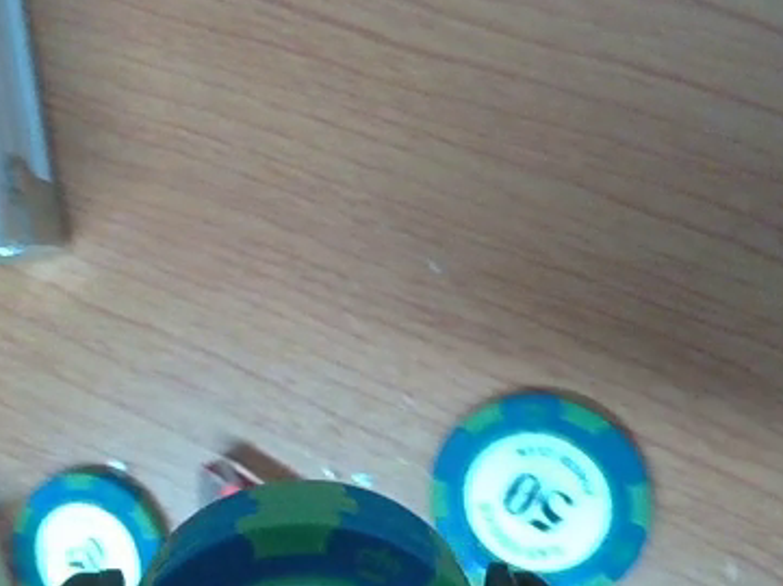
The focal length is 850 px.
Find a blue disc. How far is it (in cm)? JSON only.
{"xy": [543, 491], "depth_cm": 15.7}
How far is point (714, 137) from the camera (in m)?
0.147
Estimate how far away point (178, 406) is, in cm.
18.4
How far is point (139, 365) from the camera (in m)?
0.187
